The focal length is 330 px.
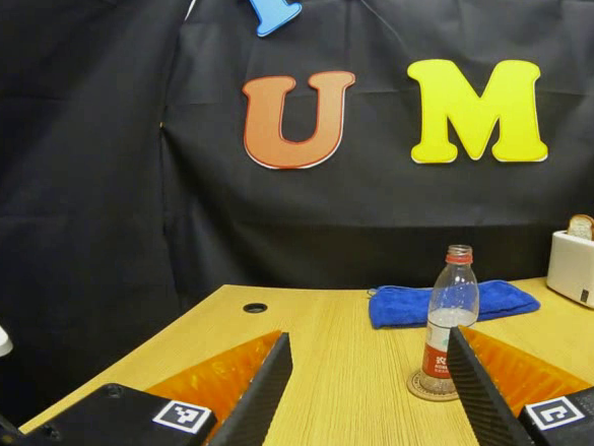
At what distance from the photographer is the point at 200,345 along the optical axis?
0.49 m

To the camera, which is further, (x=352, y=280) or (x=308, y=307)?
(x=352, y=280)

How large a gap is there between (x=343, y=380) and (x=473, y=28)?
92.0 cm

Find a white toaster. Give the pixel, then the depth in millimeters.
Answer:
(590,266), 428 millimeters

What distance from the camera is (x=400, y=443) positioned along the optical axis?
0.24 meters

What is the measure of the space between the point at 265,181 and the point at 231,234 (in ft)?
0.61

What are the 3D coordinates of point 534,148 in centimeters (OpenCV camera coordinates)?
(54.5, -19.3, 57.9)

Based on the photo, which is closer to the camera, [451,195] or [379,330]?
[379,330]

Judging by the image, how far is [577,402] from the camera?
52 millimetres

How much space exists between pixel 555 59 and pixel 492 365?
88.5cm

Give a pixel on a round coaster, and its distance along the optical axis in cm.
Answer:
[430, 389], 32.4 cm

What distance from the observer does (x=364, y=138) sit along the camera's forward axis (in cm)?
70.9

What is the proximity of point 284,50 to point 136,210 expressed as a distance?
0.62m

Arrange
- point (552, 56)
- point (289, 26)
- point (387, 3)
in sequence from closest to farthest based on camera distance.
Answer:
point (552, 56) → point (387, 3) → point (289, 26)

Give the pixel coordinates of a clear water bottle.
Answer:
[451,307]

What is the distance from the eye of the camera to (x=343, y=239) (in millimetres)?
744

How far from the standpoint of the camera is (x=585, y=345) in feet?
1.04

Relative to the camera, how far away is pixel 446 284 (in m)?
0.31

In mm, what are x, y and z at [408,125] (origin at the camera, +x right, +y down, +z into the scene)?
(251, -256, 674)

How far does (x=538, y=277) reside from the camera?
0.63m

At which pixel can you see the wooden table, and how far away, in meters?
(346, 439), 0.266 meters
